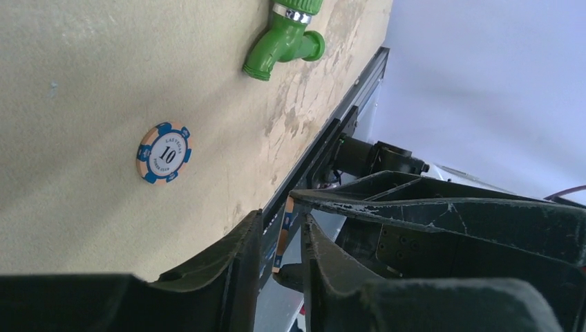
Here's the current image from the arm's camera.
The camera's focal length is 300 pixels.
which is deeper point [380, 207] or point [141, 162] Point [141, 162].
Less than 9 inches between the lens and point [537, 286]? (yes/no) Yes.
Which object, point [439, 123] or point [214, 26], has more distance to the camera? Point [439, 123].
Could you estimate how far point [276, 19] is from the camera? About 8.6 inches.
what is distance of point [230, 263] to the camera About 3.3 inches.
